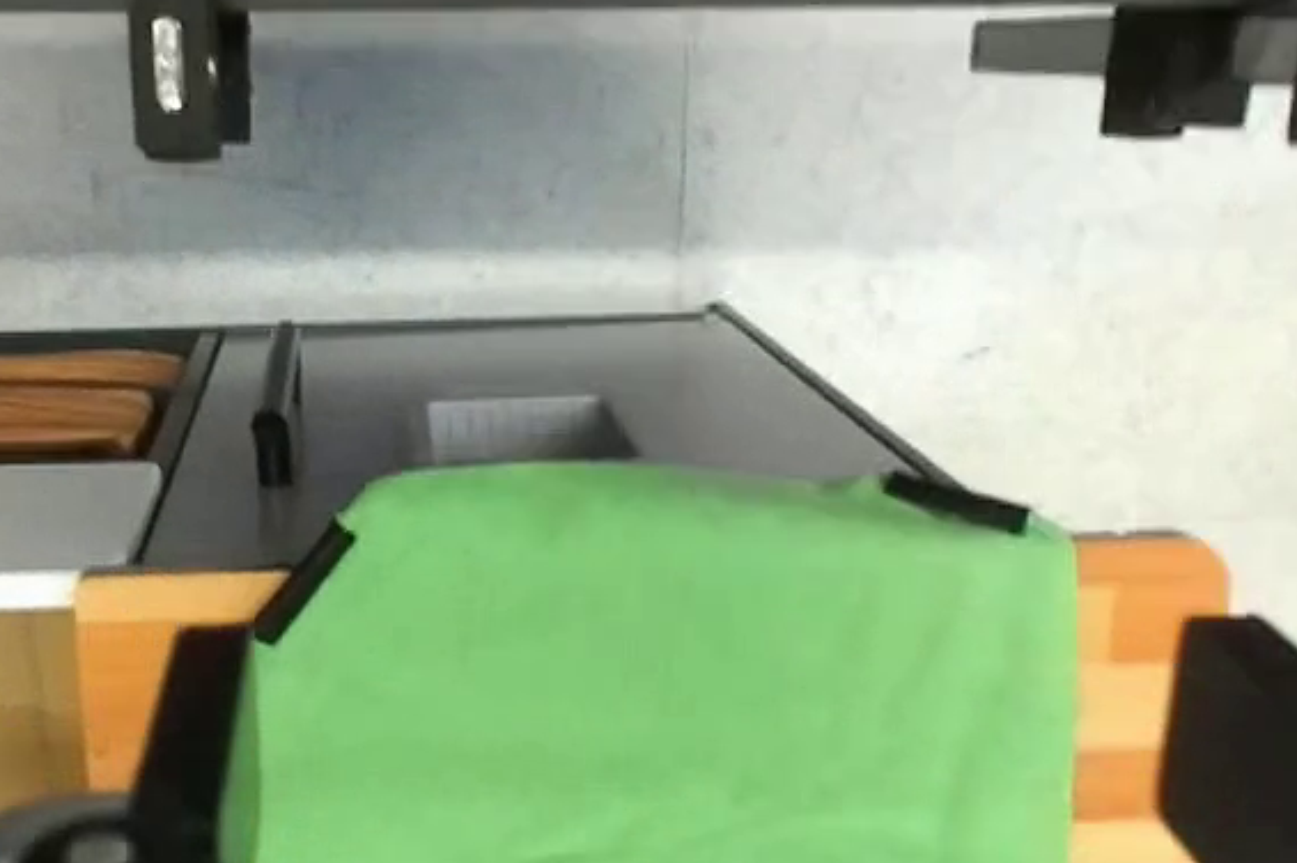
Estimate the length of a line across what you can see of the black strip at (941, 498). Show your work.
Physical size: about 5.0 cm
Edge pixels: (881, 482), (1027, 523)
Size in the image = sqrt((1027 - 881)^2 + (523 - 482)^2) = 152 px
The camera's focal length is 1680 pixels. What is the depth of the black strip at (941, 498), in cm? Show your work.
Distance = focal length * physical size / size in the image = 1680 * 5.0 / 152 = 55.3 cm
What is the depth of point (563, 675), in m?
0.56
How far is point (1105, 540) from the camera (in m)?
0.56
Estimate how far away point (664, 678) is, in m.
0.56
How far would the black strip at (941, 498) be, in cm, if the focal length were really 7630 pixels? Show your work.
Distance = focal length * physical size / size in the image = 7630 * 5.0 / 152 = 251.0 cm
